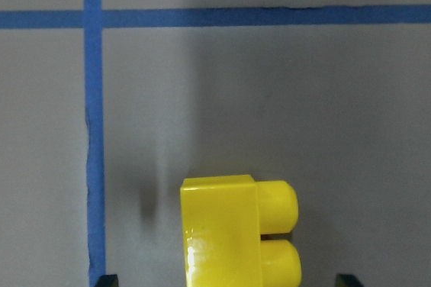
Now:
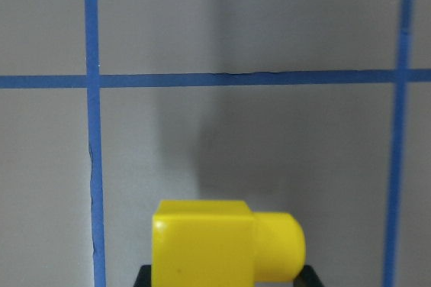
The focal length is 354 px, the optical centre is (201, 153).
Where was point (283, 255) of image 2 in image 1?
moved
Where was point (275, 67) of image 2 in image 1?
[353, 0]
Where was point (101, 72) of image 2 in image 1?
[104, 6]
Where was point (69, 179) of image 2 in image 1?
[57, 159]
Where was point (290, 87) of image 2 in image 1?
[373, 29]
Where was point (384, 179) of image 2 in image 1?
out of view
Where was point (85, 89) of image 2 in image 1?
[82, 30]
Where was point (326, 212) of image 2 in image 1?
[419, 208]
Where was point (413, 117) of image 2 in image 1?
out of view
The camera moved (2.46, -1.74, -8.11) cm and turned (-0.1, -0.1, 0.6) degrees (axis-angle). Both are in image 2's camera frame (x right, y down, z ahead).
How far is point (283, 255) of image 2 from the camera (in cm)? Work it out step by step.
In image 1: it moved, so can't triangulate
Estimated depth ≈ 12.9 cm
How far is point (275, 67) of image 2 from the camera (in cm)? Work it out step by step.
In image 1: (353, 0)
Lens distortion: small
With the camera's turn undone = (353, 0) rotated by (0.1, 0.1, -0.6) degrees = (352, -2)
Parallax in x = 352 - 275 = 77 px
Pixels from centre = 352 - 201 = 151 px
Depth = (focal length * move right - pixels from centre * move ahead) / parallax = (354 * 2.46 - 151 * (-8.11)) / 77 = (870.84 - (-1224.61)) / 77 = 2095.45 / 77 = 27.2 cm
